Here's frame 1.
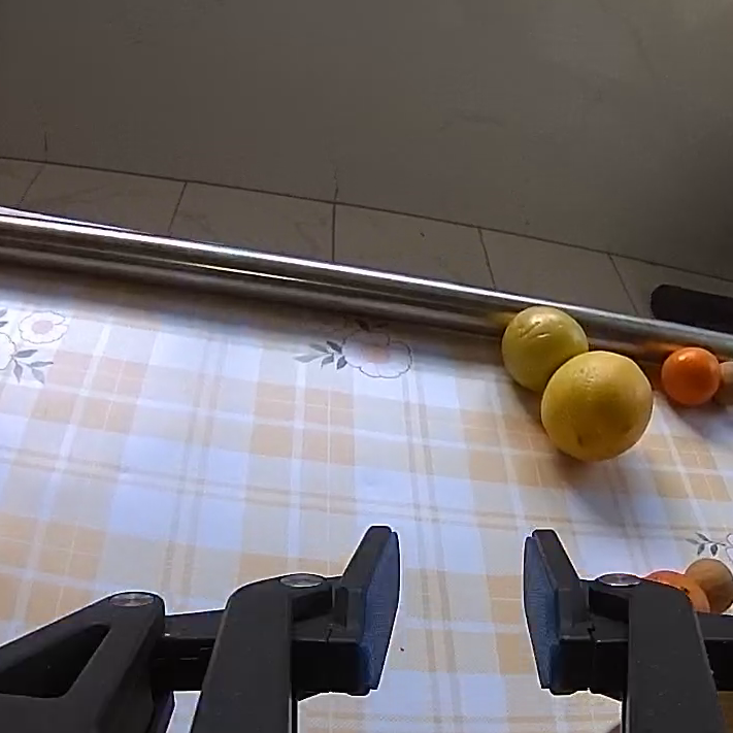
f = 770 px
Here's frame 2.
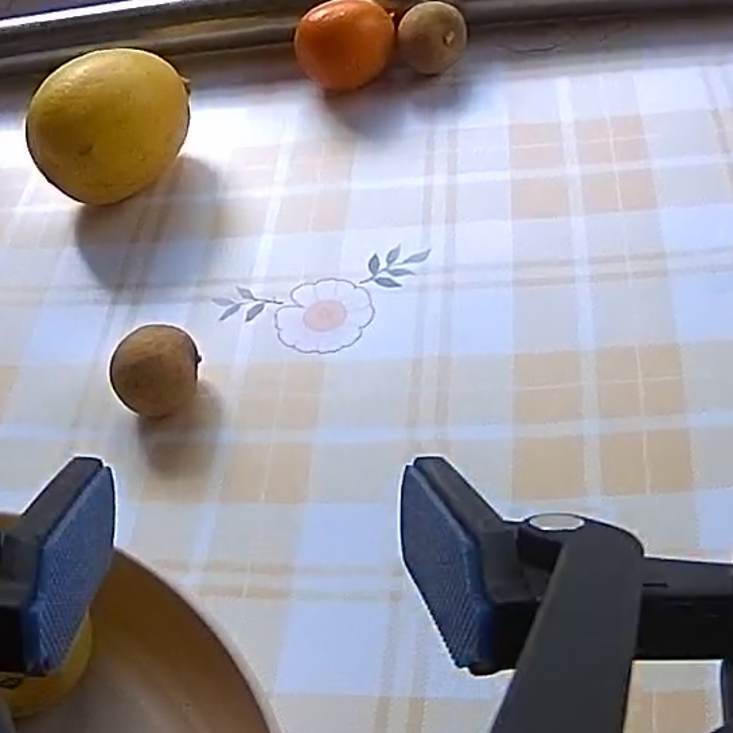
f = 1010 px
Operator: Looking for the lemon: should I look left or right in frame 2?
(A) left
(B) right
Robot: A
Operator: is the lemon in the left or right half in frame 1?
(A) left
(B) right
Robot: B
